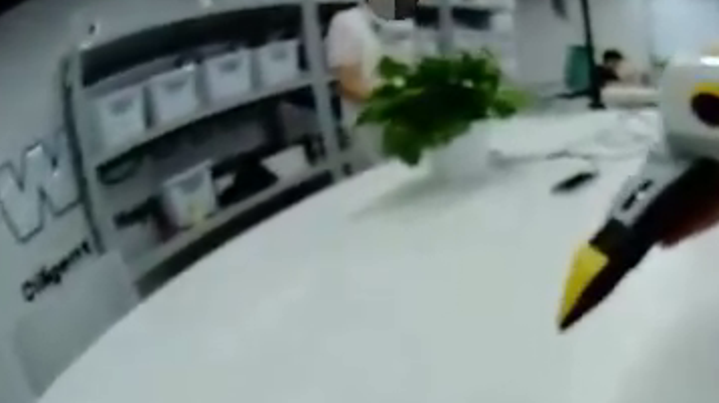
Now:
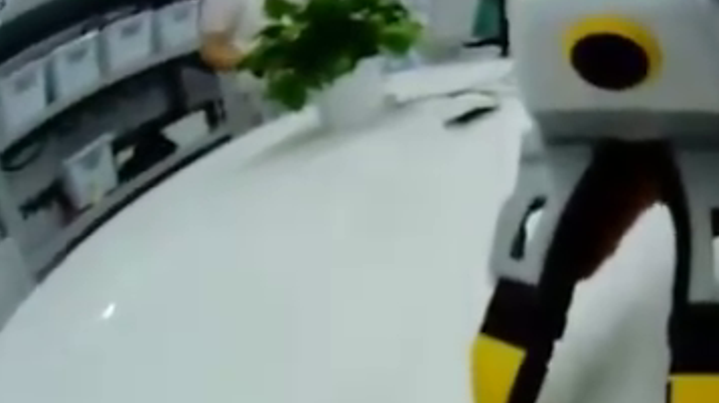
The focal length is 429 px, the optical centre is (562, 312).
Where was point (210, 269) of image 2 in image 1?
[356, 308]
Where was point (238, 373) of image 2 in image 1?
[404, 395]
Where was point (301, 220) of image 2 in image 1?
[436, 273]
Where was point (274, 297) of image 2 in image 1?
[427, 338]
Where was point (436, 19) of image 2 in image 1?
[524, 65]
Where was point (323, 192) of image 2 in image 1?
[451, 248]
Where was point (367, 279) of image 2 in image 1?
[506, 330]
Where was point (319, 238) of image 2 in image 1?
[457, 292]
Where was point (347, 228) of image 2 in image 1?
[481, 285]
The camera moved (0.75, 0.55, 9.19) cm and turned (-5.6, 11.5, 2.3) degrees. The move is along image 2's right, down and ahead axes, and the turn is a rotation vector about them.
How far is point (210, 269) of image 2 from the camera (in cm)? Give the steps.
Same point in image 1: (356, 308)
Lens distortion: too large to triangulate
Depth ≈ 29.7 cm
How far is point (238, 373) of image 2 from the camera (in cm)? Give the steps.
Same point in image 1: (404, 395)
Lens distortion: too large to triangulate
Depth ≈ 19.5 cm
